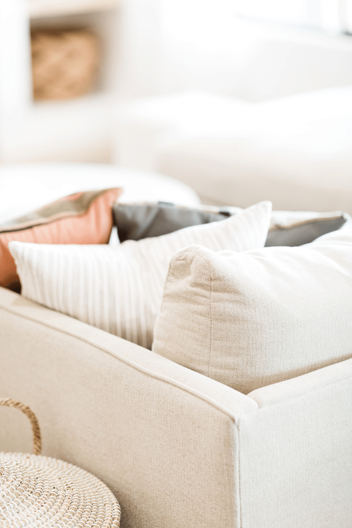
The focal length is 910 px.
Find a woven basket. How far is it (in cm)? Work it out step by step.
Pixel: (63, 63)
Edge pixels: (45, 99), (80, 29)
Apparent size = √((80 - 45)² + (99 - 29)²) = 78 px
Real size ≈ 32.1 cm
Depth = focal length · real size / apparent size = 910 · 32.1 / 78 = 374.5 cm
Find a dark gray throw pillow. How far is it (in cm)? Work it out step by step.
Pixel: (206, 214)
Edge pixels: (114, 217), (339, 229)
Apparent size = √((339 - 114)² + (229 - 217)²) = 225 px
Real size ≈ 48.2 cm
Depth = focal length · real size / apparent size = 910 · 48.2 / 225 = 194.9 cm
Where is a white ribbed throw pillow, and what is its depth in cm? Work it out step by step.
Pixel: (125, 271)
Edge pixels: (26, 296), (266, 233)
Apparent size = √((266 - 26)² + (296 - 233)²) = 248 px
Real size ≈ 50.6 cm
Depth = focal length · real size / apparent size = 910 · 50.6 / 248 = 185.7 cm
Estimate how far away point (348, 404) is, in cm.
169.5
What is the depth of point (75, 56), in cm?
375.1
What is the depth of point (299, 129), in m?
2.486
